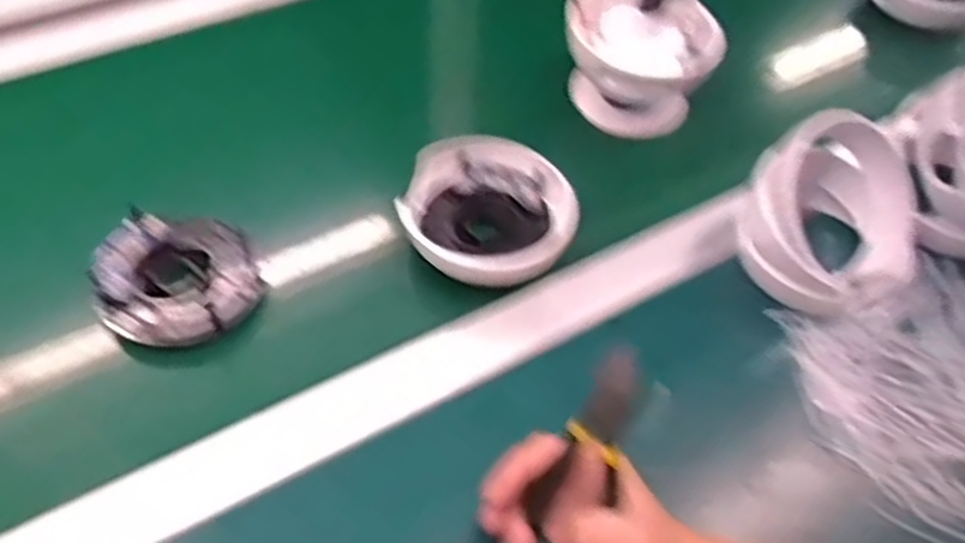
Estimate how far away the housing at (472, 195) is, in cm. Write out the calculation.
Edges: (394, 206), (579, 206)
Real size ≈ 13.1 cm
Size in pixels = 579 - 394 = 185 px
Focal length ≈ 810 px
Distance = focal length · real size / size in pixels = 810 · 13.1 / 185 = 57.4 cm
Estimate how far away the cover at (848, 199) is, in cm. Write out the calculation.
Edges: (826, 109), (826, 315)
Real size ≈ 14.2 cm
Size in pixels = 315 - 109 = 206 px
Distance = focal length · real size / size in pixels = 810 · 14.2 / 206 = 55.8 cm
